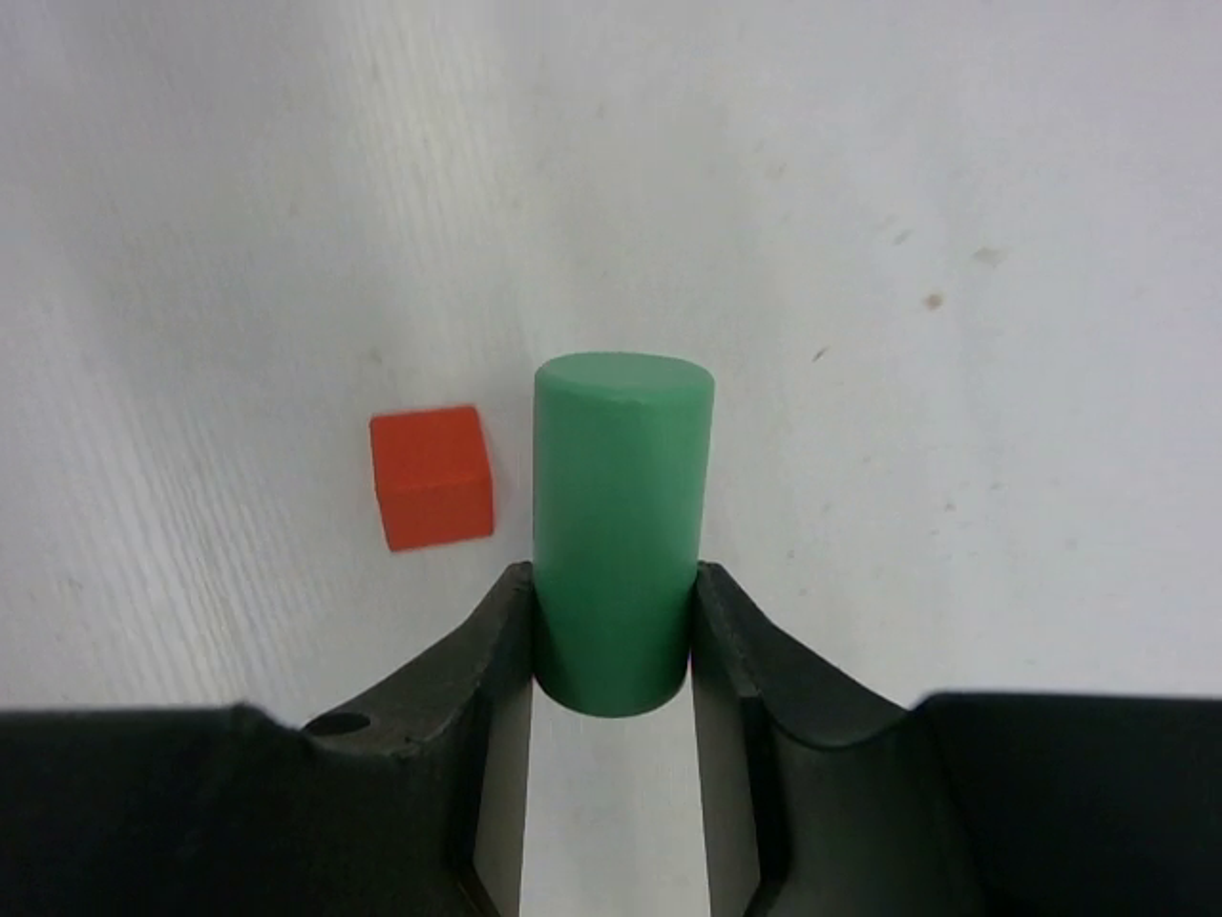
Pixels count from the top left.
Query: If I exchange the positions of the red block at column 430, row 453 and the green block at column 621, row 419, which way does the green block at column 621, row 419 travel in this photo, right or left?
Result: left
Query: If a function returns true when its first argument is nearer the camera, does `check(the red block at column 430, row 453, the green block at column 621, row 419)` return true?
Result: no
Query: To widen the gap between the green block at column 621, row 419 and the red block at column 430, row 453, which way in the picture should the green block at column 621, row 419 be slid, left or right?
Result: right
